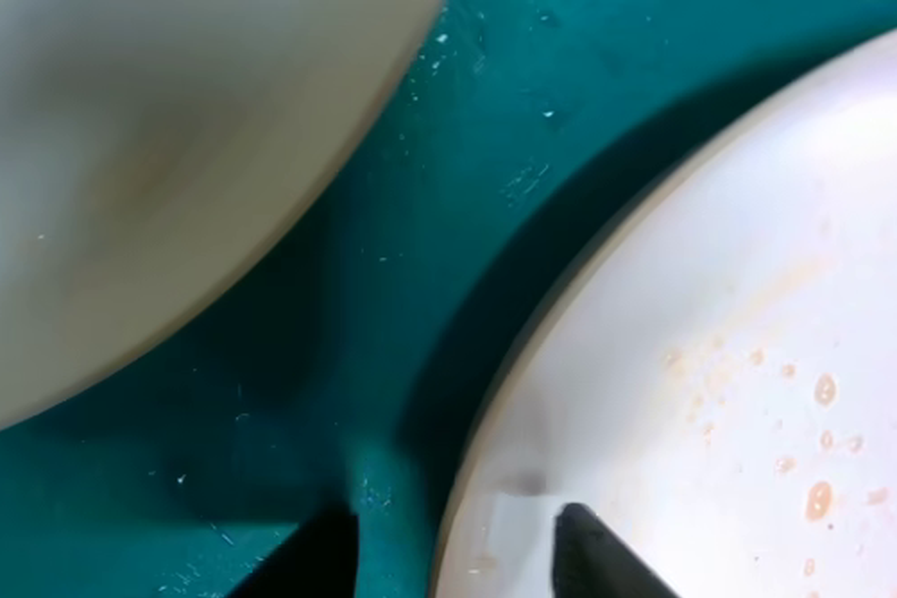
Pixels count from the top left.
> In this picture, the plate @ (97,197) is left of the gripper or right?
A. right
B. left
B.
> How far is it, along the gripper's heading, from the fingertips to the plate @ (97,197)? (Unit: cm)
0.6 cm
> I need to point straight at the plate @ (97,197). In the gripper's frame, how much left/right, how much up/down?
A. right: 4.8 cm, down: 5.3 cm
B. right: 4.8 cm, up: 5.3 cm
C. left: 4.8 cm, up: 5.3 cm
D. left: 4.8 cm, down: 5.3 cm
C.
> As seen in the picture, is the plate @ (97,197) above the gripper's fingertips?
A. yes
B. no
A.
